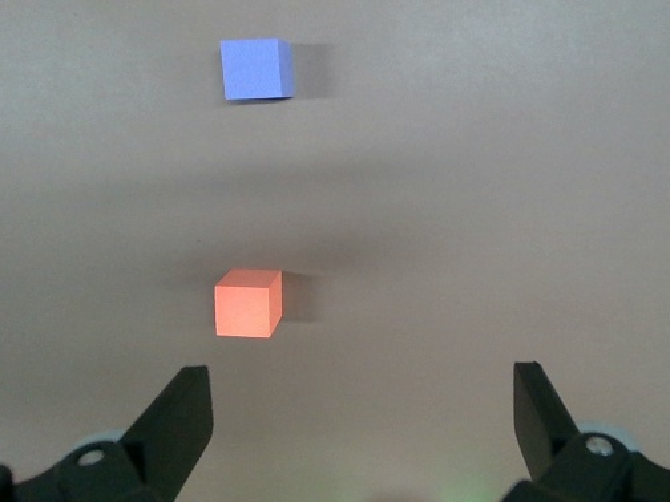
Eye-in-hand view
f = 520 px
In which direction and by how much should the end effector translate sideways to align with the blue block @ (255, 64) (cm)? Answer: 13.0 centimetres to the left
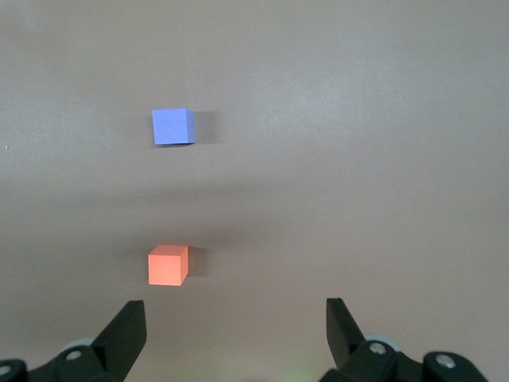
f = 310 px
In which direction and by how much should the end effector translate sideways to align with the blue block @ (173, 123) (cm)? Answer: 13.0 centimetres to the left
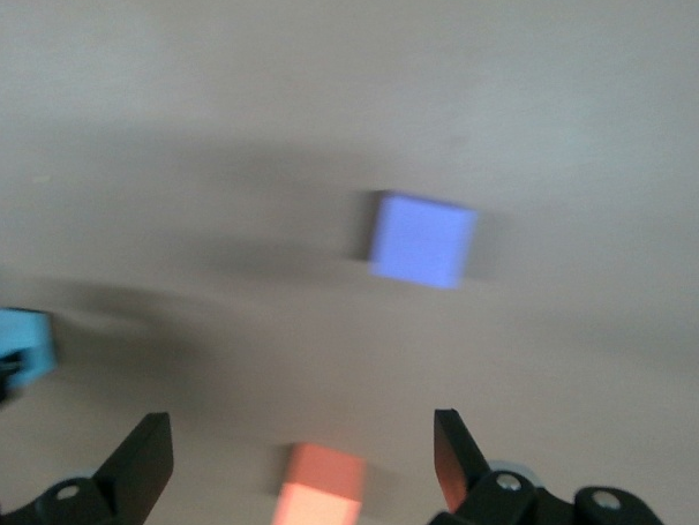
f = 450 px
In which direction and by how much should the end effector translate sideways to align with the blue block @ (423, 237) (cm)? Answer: 7.9 centimetres to the right
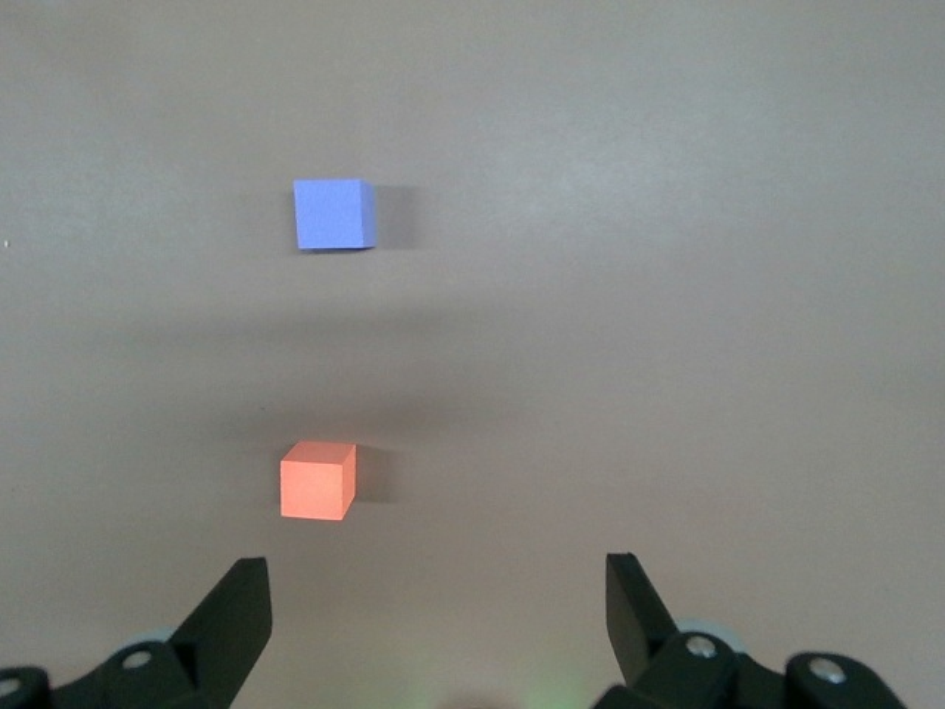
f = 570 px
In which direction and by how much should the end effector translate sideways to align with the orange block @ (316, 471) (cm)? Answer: 14.3 centimetres to the left
